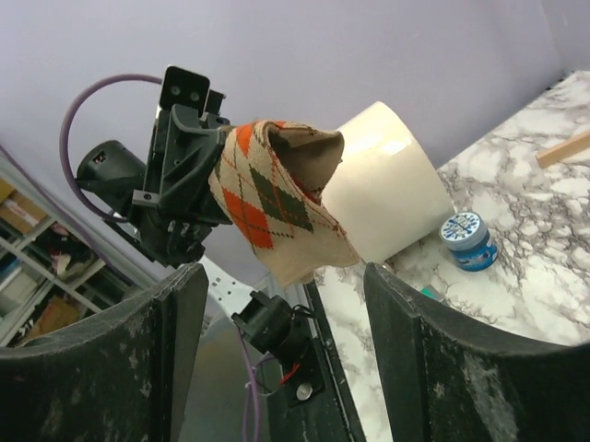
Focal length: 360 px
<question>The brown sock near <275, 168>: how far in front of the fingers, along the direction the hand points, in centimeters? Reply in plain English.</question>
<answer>Looking down the gripper's axis, the fingertips are behind the brown sock near <275, 168> by 7.0 centimeters.</answer>
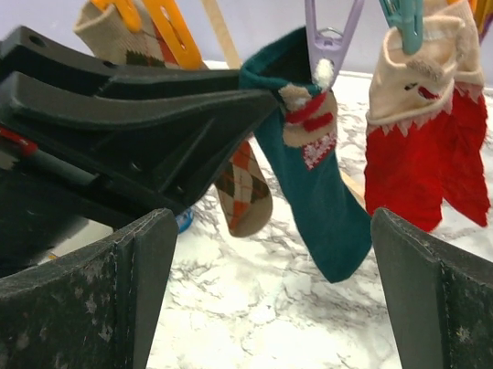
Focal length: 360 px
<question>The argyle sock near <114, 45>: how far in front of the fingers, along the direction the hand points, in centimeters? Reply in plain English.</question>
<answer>Looking down the gripper's axis, the fingertips are behind the argyle sock near <114, 45> by 14.1 centimeters.</answer>
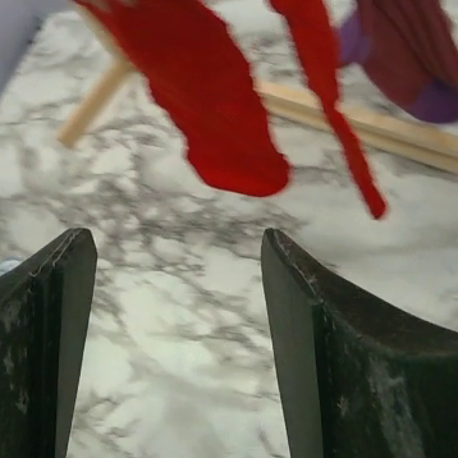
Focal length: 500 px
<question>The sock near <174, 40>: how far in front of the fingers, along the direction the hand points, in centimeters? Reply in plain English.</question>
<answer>Looking down the gripper's axis, the fingertips are behind the sock near <174, 40> by 11.7 centimeters.</answer>
